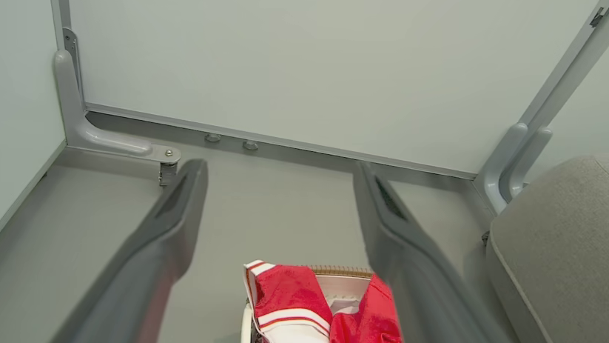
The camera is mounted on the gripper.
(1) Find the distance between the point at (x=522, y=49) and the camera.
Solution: Around 31 in
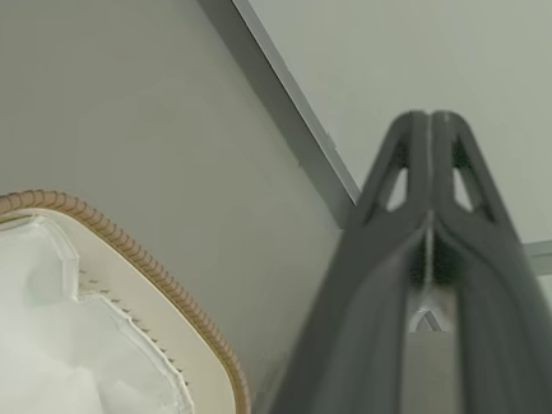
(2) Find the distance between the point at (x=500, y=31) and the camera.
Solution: Around 28 in
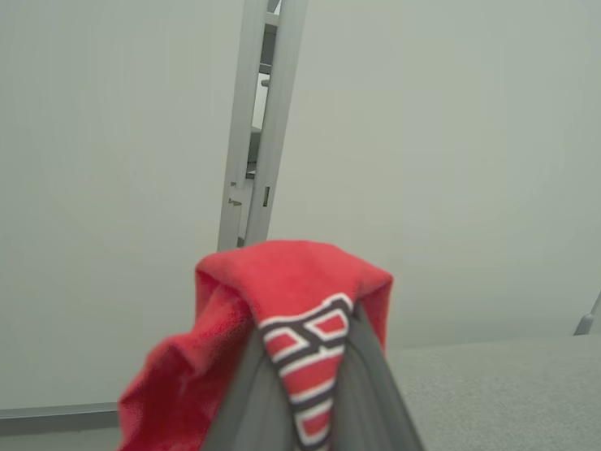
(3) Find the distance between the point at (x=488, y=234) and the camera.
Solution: Around 33 in
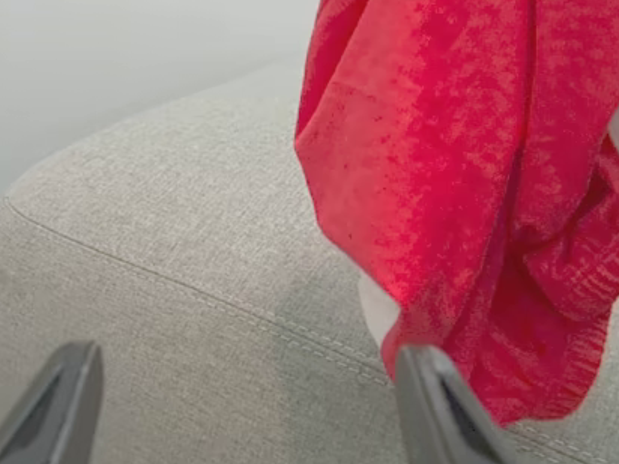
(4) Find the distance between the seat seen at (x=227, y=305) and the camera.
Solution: Around 16 in
